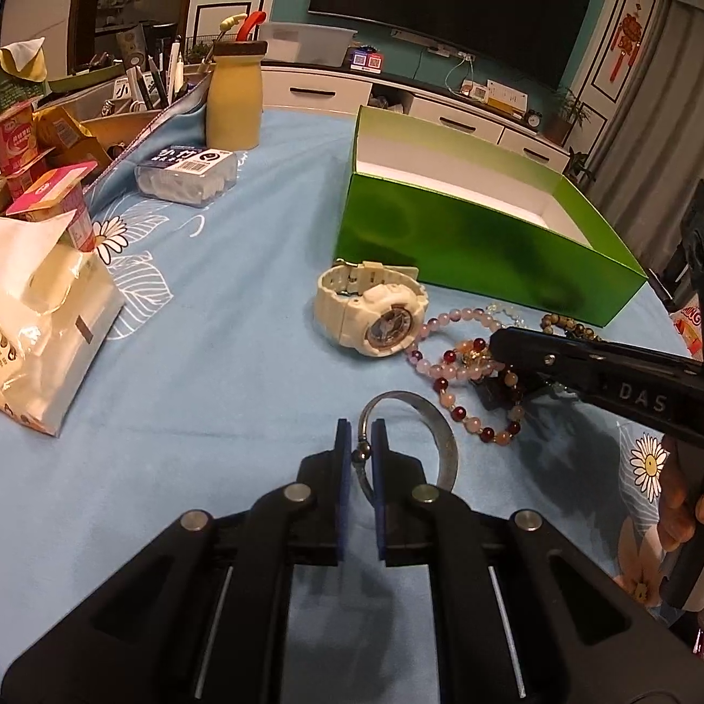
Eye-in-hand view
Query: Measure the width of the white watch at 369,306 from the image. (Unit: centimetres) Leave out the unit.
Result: 6.0
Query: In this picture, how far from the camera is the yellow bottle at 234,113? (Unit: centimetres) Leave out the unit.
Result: 29.2
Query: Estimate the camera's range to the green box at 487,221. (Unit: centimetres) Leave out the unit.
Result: 19.4
